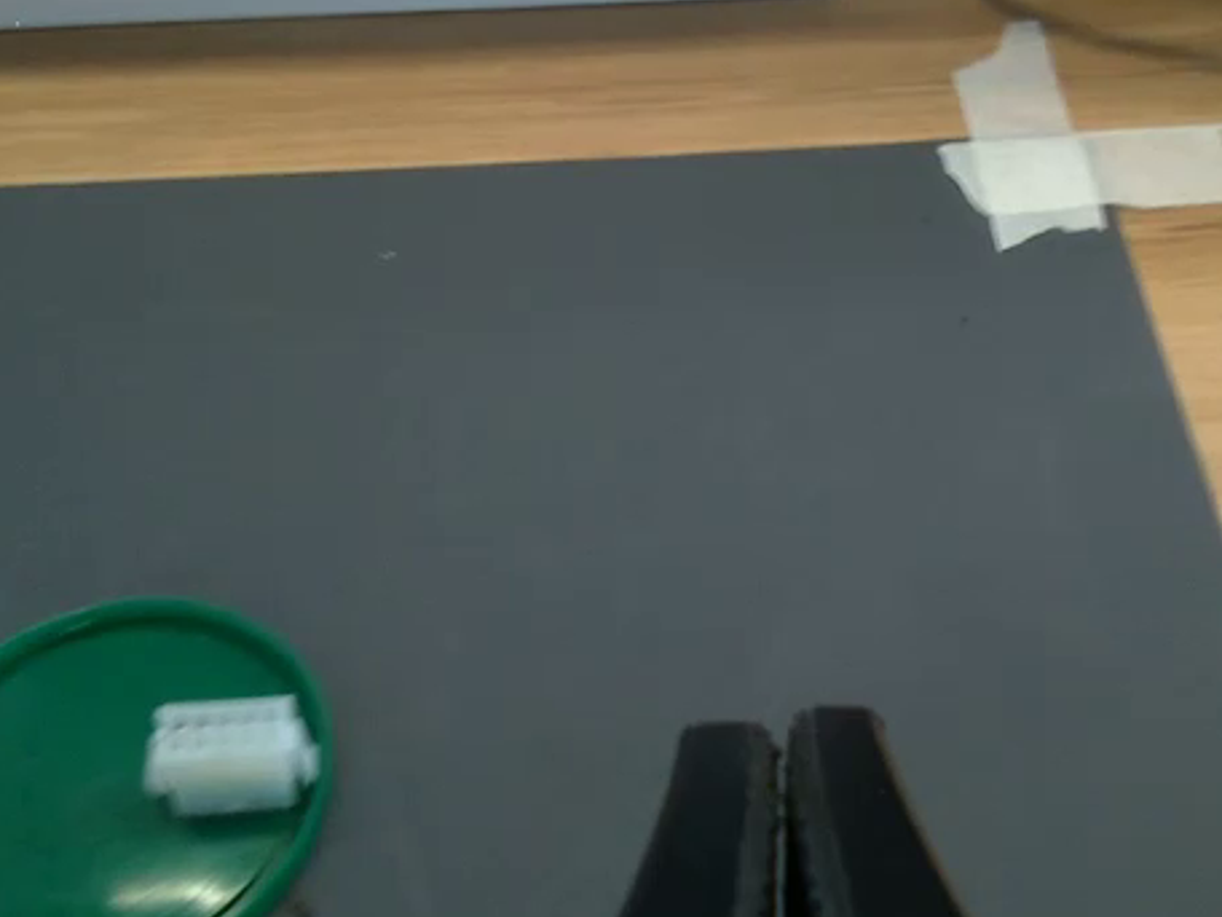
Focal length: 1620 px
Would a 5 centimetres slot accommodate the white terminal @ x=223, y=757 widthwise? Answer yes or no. yes
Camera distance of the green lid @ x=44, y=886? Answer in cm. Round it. The depth is 32 centimetres.
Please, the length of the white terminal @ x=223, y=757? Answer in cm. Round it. 3 centimetres.
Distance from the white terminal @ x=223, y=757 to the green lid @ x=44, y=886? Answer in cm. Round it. They're about 4 centimetres apart.
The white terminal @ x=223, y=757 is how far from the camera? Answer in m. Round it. 0.32 metres.
